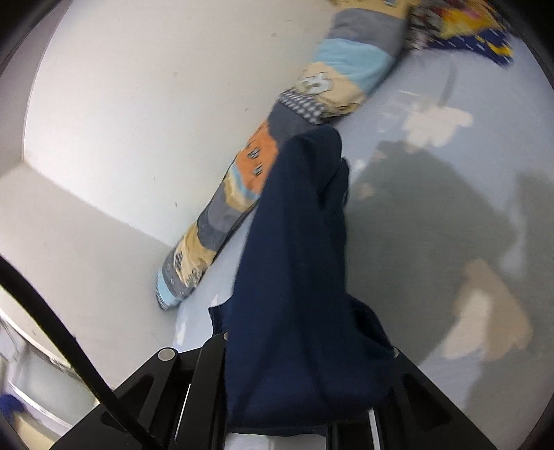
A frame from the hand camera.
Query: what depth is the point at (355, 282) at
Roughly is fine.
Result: About 25 centimetres.
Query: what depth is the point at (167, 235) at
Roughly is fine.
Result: About 139 centimetres.
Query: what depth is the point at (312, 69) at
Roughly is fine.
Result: About 49 centimetres.
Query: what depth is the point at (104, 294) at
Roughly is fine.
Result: About 90 centimetres.
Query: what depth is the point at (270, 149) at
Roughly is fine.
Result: About 59 centimetres.
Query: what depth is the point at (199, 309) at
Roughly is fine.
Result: About 78 centimetres.
